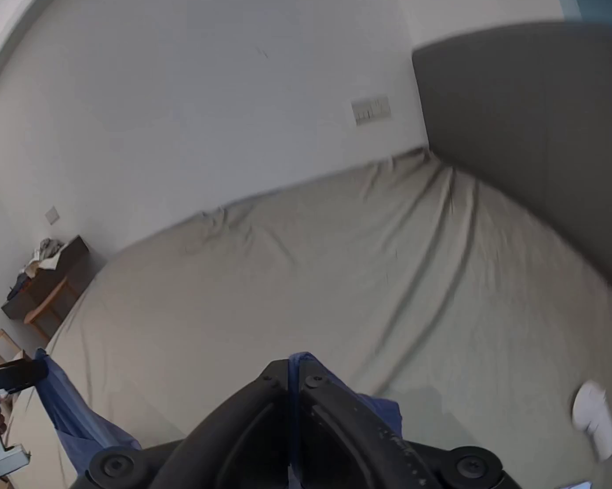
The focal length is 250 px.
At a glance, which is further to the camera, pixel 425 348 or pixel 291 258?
pixel 291 258

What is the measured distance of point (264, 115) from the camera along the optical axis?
3.430ft

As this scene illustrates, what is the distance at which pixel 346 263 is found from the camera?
24.09 inches

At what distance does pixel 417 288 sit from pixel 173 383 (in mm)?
557

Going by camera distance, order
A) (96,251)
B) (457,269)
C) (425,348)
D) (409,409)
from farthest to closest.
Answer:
(96,251) → (457,269) → (425,348) → (409,409)

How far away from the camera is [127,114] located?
3.149 feet

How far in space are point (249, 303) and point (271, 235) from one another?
310 millimetres

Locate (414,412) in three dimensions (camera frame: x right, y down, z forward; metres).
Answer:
(0.160, 0.242, 0.287)

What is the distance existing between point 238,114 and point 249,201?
43.3 cm

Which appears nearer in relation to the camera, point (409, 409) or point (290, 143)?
point (409, 409)

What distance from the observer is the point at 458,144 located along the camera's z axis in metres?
0.81

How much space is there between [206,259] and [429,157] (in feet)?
3.46

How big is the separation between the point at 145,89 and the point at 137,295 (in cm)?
98.3

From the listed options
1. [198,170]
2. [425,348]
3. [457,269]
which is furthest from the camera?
[198,170]

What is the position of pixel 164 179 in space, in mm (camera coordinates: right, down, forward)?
(-753, -355, 1172)

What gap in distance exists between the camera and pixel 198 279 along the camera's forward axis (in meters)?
0.76

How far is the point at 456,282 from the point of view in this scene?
451 millimetres

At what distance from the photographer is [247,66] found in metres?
0.92

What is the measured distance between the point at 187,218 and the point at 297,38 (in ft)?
3.54

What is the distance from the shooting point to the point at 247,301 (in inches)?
23.76

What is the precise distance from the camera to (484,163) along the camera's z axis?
2.221ft

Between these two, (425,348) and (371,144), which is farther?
(371,144)

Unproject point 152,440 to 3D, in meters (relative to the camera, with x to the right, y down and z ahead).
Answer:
(-0.299, 0.379, 0.323)
